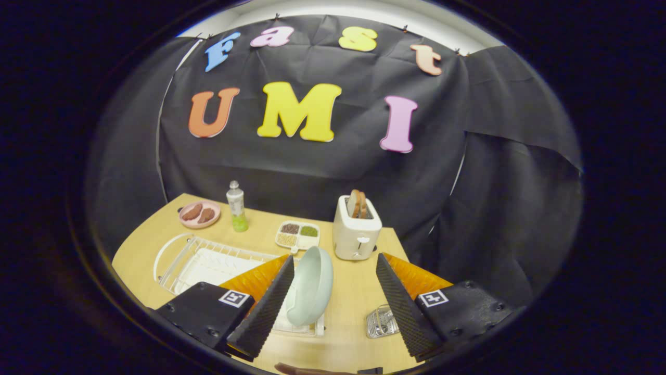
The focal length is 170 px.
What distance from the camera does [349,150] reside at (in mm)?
714

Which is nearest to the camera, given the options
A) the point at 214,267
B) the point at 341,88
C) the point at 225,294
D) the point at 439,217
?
the point at 225,294

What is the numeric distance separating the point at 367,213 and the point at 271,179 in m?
0.460

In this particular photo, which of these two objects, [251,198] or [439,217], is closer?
[251,198]

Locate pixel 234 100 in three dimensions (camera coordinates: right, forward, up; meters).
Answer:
(-0.480, 0.548, 0.486)

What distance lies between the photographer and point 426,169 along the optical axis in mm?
772

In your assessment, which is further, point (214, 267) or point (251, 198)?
point (251, 198)

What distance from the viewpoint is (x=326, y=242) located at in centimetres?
59.8

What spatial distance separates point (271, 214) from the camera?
713mm

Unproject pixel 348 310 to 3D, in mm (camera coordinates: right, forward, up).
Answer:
(29, 332, -355)

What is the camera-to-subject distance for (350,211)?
0.557 meters

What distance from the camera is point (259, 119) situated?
0.612 m

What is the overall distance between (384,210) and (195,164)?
1062mm

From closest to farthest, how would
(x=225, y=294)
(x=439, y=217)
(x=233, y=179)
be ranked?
(x=225, y=294)
(x=233, y=179)
(x=439, y=217)

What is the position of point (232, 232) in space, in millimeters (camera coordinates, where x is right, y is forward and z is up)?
(-399, 530, -174)

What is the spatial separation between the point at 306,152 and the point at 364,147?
0.835 ft

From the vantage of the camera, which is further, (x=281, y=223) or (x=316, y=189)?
(x=316, y=189)

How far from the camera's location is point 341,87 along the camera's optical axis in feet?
1.946

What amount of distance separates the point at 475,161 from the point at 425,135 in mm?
310

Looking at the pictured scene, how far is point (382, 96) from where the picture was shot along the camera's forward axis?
24.45 inches

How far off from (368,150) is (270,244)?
0.595 metres

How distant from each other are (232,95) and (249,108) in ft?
0.464

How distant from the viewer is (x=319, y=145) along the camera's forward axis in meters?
0.693
